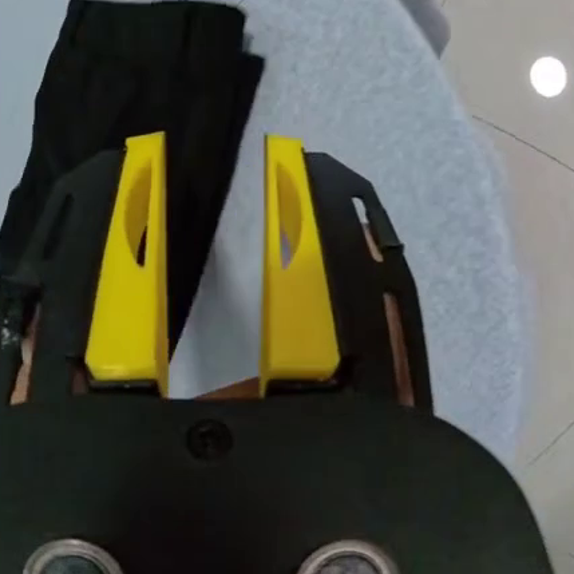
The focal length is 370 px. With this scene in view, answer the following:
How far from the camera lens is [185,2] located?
0.224 metres

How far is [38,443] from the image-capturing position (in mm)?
48

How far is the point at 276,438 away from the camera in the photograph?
0.187 feet

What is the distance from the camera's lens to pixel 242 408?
0.192ft

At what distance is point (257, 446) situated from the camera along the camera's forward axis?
56 mm

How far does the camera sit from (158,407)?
5.6 cm

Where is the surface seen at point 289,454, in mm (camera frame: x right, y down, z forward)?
(1, 26, 56)

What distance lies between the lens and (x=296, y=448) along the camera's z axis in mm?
57

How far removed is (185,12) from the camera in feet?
0.737

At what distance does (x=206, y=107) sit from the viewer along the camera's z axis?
23.5 centimetres
